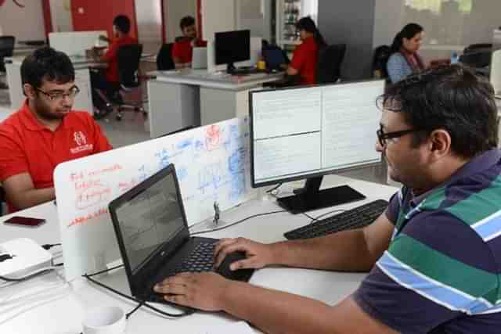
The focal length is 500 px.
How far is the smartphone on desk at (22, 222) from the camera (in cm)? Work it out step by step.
Endpoints: (6, 219), (44, 223)
Real size ~ 12.6 cm
Size in the image = sqrt((44 - 6)**2 + (223 - 219)**2) = 38 px
Depth = focal length * real size / size in the image = 500 * 12.6 / 38 = 165.8 cm
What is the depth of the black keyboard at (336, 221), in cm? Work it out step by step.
Endpoints: (286, 239), (388, 204)
Real size ~ 34.8 cm
Size in the image = sqrt((388 - 286)**2 + (239 - 204)**2) = 108 px
Depth = focal length * real size / size in the image = 500 * 34.8 / 108 = 161.1 cm
